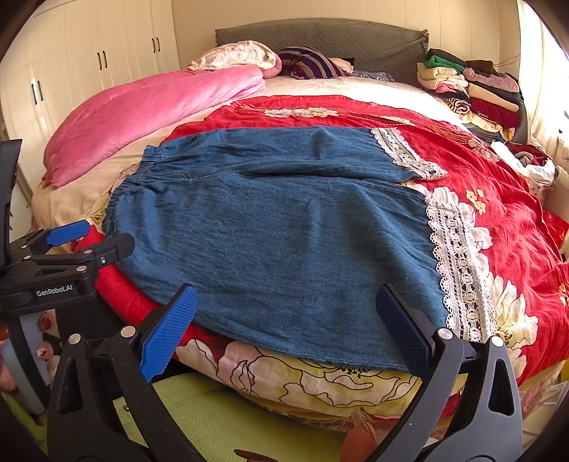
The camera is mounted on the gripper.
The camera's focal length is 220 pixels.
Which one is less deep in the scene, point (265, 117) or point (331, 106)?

point (265, 117)

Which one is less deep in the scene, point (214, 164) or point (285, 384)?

point (285, 384)

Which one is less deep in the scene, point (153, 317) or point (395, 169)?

point (153, 317)

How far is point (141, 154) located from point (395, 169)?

56.2 centimetres

